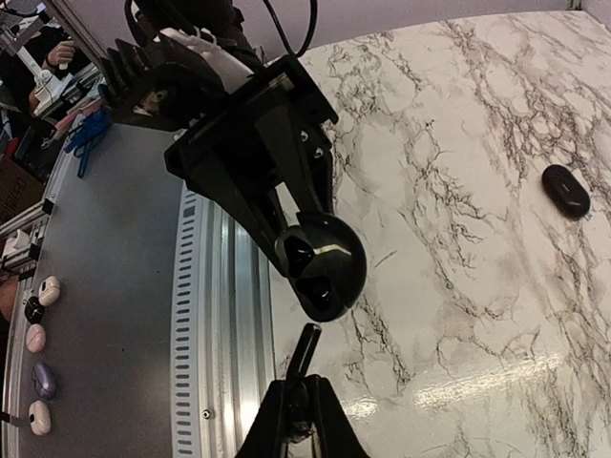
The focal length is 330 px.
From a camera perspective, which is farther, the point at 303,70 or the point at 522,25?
the point at 522,25

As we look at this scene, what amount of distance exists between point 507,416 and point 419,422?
8.0 cm

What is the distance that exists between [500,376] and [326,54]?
523 millimetres

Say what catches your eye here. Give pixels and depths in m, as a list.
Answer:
- slim black earbud (305, 348): 0.101 m
- closed case (565, 191): 0.259 m

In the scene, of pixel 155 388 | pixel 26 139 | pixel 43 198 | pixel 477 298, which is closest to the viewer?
pixel 477 298

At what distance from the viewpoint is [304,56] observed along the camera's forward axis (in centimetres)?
52.2

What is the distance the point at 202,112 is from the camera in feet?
0.474

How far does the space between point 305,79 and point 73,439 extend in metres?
0.512

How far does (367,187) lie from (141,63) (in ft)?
0.970

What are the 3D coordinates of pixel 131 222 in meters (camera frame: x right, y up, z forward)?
(-0.253, 0.006, 0.458)

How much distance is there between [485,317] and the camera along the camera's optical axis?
0.847 feet

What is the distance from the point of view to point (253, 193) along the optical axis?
0.571 feet

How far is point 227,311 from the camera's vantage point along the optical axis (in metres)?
0.343

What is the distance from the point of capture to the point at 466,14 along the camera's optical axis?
48.1 cm

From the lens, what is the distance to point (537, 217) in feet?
0.921

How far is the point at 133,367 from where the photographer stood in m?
0.343

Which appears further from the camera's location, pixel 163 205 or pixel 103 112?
pixel 103 112

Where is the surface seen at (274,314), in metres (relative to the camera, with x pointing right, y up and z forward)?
(-0.023, -0.088, 0.323)
